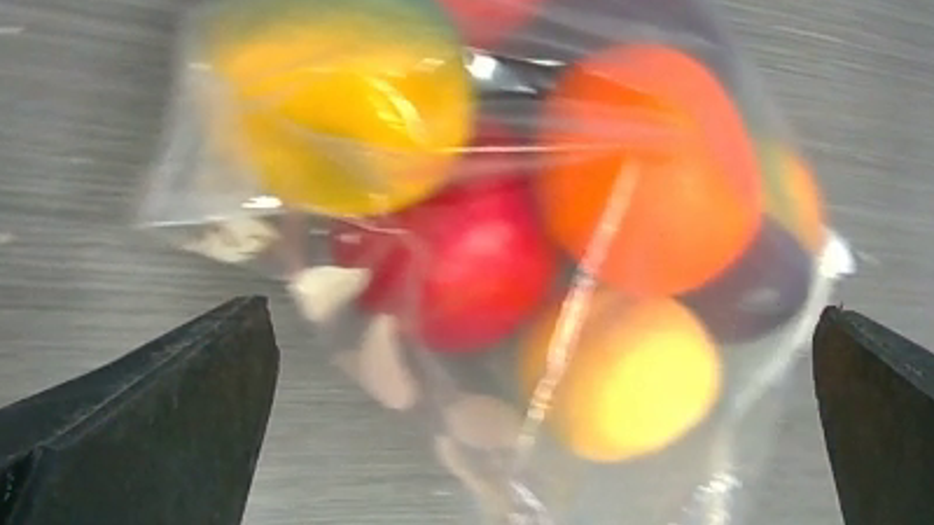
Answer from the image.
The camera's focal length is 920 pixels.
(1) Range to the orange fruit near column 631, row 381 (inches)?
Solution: about 11.3 inches
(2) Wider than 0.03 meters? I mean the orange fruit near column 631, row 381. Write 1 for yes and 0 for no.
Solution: 1
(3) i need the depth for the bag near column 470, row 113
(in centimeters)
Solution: about 25.3 centimeters
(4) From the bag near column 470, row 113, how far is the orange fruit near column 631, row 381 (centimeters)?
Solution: about 9.9 centimeters
